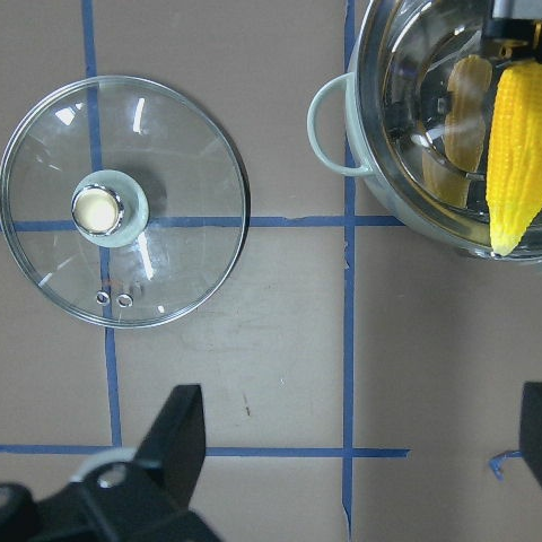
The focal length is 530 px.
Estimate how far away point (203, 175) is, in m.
0.499
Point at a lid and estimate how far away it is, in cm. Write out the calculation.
Pixel: (124, 189)
Edges: (31, 110), (213, 292)
Size in the image = √((213 − 31)² + (292 − 110)²) = 257 px
Real size ≈ 23.8 cm
Depth = focal length × real size / size in the image = 530 × 23.8 / 257 = 49.1 cm
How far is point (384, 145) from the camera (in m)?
0.362
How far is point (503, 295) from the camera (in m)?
0.511
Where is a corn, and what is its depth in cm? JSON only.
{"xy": [538, 96], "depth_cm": 29.1}
